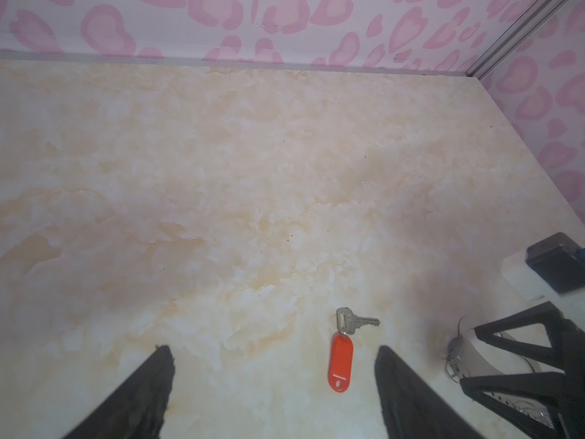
How far does the red-tagged key at pixel 340,364 lie from the point of view of this shot? Tell me briefly.
Approximately 25.0 centimeters.
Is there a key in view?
Yes, there is.
How far does the red-tagged key at pixel 340,364 sit from the back wall at pixel 272,22? Tell me briefly.
Straight line: 43.5 centimeters.
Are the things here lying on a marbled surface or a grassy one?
Marbled
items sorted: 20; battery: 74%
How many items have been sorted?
20 items have been sorted.
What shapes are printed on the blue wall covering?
Pink
